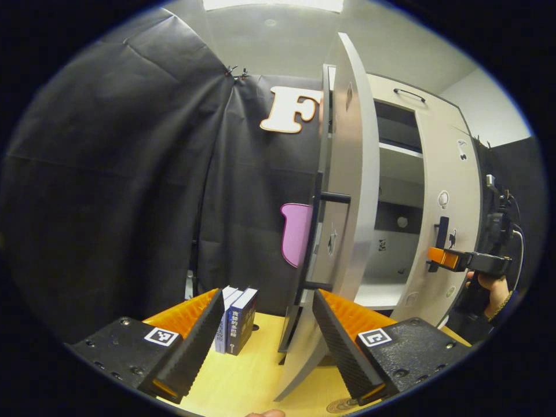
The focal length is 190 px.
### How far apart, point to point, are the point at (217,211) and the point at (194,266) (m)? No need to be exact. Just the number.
0.26

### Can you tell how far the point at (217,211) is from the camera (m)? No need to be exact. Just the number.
0.64

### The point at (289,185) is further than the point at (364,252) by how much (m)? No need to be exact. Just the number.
0.55

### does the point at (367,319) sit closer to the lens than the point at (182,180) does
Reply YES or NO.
YES

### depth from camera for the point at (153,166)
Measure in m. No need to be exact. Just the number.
0.39

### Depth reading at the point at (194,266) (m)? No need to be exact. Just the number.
0.61

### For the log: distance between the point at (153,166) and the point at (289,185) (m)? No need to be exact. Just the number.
0.46

